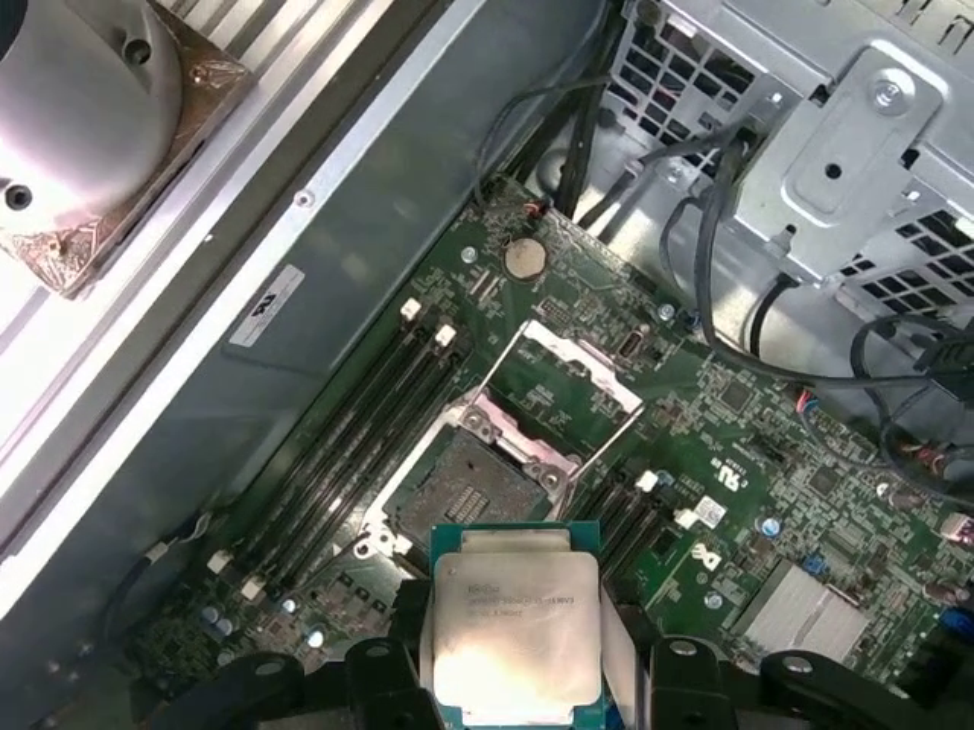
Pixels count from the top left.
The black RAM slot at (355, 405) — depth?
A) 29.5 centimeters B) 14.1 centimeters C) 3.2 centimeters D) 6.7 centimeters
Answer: A
